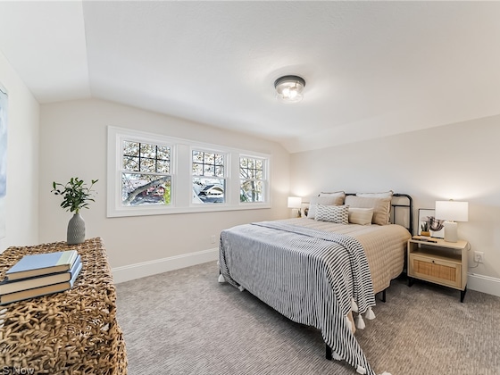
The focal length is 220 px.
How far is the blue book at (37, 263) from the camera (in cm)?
95.9
